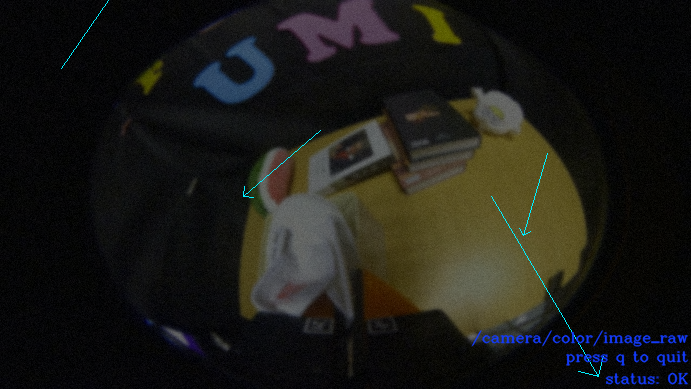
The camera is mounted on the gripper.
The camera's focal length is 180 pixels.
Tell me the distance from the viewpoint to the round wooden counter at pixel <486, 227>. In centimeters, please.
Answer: 28.7 centimetres
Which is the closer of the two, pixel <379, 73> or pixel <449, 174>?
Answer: Pixel <449, 174>
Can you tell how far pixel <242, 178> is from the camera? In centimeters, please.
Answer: 90.9 centimetres
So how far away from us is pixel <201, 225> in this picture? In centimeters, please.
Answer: 75.1 centimetres
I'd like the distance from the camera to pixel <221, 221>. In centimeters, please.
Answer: 90.2 centimetres
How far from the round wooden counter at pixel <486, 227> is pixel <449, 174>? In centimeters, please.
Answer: 16.3 centimetres
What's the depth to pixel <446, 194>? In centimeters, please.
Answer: 36.2 centimetres
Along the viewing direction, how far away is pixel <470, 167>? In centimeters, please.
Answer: 36.1 centimetres
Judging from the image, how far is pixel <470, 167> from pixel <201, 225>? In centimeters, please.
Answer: 126.0 centimetres
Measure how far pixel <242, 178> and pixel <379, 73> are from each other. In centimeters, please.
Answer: 94.6 centimetres
